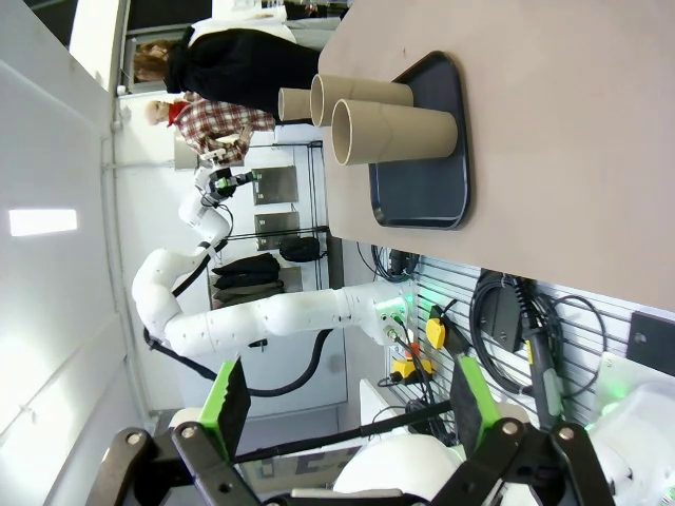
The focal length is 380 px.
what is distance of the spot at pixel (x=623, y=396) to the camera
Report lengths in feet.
1.2
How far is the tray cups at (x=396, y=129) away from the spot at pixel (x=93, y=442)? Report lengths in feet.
11.1
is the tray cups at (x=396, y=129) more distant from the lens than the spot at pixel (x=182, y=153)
no
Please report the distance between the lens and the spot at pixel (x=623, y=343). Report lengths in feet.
1.3
